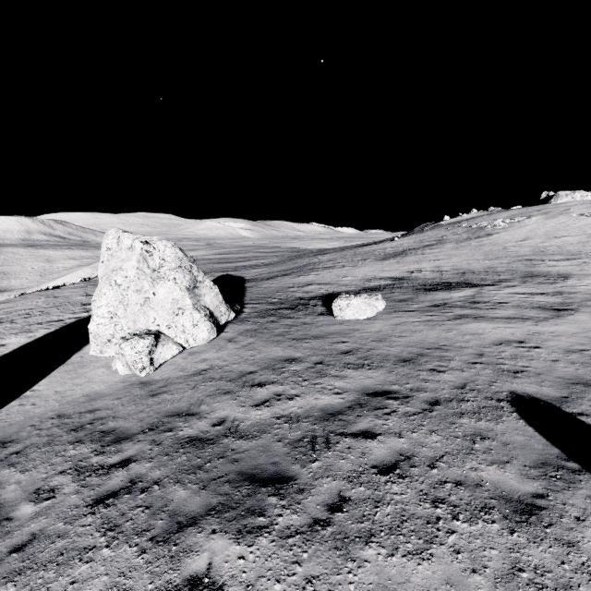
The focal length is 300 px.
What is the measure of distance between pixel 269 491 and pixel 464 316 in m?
13.0

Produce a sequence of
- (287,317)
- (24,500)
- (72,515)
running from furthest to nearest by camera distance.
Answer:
(287,317) → (24,500) → (72,515)

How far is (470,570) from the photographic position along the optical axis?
409cm

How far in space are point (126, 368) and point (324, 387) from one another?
333 inches

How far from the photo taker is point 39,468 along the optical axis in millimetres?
7578

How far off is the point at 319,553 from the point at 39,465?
7.76 meters

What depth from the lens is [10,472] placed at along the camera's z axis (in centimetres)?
765

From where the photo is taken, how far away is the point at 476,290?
1931 cm

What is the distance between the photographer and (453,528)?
15.2 ft

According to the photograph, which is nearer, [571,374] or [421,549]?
[421,549]

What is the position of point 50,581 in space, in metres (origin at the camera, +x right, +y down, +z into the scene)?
(-3.90, 4.55, 4.70)

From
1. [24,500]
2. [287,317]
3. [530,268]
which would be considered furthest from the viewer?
[530,268]

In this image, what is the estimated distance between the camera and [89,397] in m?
11.4

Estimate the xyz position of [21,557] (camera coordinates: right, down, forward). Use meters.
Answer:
(-4.87, 4.65, 5.25)

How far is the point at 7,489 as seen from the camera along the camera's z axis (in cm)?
705

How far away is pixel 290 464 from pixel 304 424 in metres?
1.44

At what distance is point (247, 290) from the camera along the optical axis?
2853cm

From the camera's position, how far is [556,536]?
4.45 m

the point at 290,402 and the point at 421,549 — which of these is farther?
the point at 290,402

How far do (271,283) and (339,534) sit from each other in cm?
2731

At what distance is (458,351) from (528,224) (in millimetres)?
41754

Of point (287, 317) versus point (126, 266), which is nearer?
point (126, 266)

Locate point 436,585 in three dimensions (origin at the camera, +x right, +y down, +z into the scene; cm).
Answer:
(188, 387, 394)
